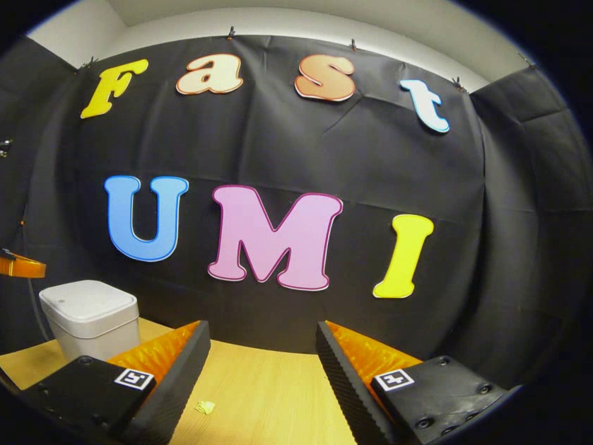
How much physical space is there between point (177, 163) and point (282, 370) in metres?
0.895

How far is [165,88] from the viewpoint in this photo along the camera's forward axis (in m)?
0.591

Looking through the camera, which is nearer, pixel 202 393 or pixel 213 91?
pixel 202 393

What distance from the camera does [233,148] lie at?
0.636 meters

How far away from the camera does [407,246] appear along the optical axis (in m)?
0.681

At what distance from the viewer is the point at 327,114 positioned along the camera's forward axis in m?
0.646

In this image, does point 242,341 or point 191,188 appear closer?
point 191,188

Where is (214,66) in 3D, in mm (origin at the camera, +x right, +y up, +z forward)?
(-273, 683, 621)

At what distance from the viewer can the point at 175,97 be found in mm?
602

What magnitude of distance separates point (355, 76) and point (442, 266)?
2.737 ft

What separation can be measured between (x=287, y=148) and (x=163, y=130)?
0.429 m

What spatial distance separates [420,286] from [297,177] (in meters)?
0.617

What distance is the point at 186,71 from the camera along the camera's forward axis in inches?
23.37

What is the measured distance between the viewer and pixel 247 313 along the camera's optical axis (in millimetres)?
722

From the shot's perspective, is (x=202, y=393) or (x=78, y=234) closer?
(x=202, y=393)

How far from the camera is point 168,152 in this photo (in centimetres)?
61.6

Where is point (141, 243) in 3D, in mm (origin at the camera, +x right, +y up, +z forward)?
(-528, -79, 636)

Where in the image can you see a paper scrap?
(205, 407)
